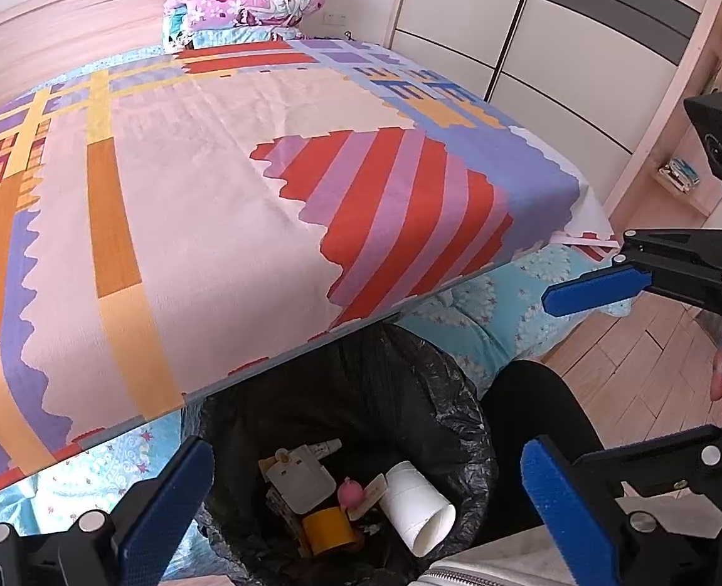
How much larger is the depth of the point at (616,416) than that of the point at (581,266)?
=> 13.2 inches
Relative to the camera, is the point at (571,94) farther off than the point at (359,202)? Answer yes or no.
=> Yes
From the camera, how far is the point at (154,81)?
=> 14.3 inches
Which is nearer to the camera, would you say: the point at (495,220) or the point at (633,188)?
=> The point at (495,220)
